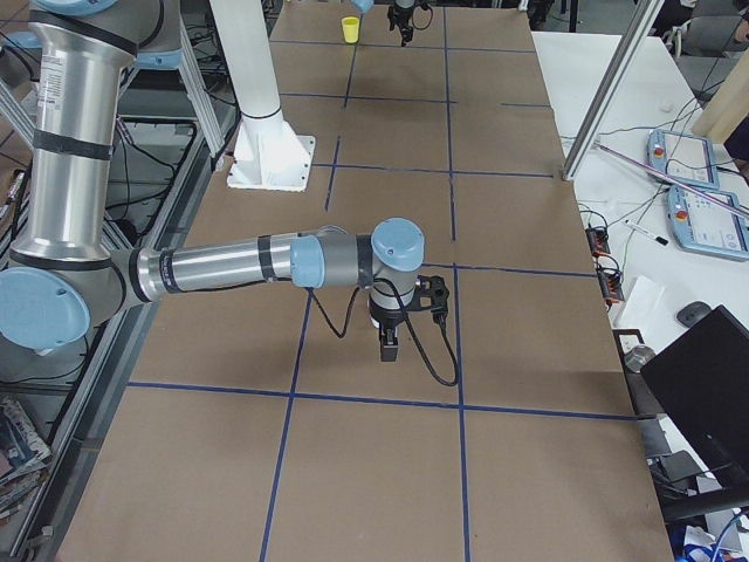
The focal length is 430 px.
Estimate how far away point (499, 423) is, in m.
0.986
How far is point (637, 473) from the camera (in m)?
0.927
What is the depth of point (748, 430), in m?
0.760
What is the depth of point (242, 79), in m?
1.171
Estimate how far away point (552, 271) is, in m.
1.230
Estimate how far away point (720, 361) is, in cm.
77.8
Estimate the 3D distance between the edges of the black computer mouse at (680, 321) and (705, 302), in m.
0.105
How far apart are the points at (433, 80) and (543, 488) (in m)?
1.532
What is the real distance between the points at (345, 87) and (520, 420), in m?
1.419
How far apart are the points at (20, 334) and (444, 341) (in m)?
0.845
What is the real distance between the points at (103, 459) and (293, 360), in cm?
45.2
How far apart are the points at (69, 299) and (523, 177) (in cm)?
131.6
